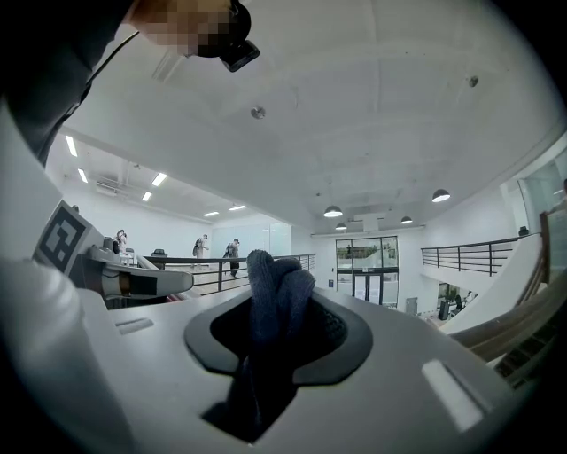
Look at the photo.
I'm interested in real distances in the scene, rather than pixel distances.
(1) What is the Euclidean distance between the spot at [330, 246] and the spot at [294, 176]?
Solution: 458.8 centimeters
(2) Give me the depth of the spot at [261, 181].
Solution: 301.1 centimeters
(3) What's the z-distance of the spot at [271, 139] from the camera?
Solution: 252.7 centimeters
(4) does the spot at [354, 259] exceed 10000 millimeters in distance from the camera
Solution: no
